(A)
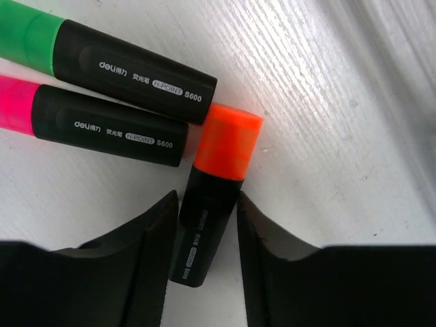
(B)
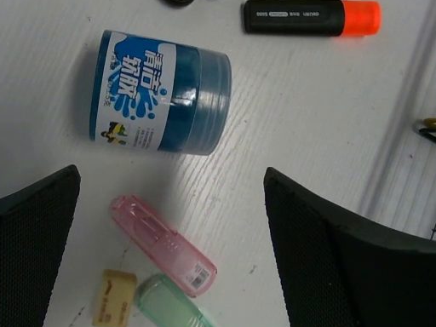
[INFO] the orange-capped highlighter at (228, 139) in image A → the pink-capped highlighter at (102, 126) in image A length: 6.1 cm
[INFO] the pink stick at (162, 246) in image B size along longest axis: 8.6 cm
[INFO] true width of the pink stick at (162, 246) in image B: 2.3 cm
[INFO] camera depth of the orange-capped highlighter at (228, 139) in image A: 12.2 cm
